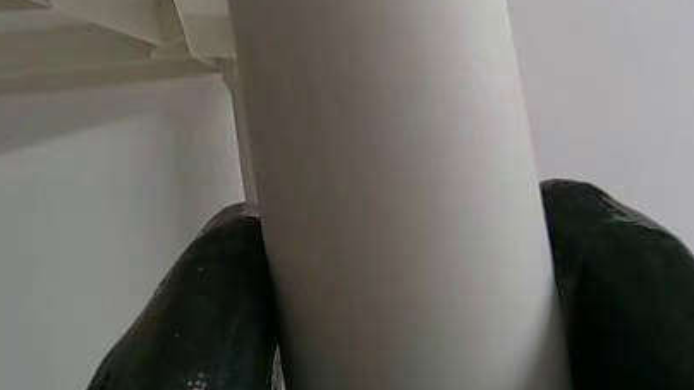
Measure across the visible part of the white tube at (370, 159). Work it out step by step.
Actual size: about 3.0 cm
Edge pixels: (257, 176), (527, 136)
Apparent size = sqrt((527 - 257)^2 + (176 - 136)^2) = 273 px
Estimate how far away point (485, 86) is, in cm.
7.3
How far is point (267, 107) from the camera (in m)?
0.08
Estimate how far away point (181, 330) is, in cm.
6.5
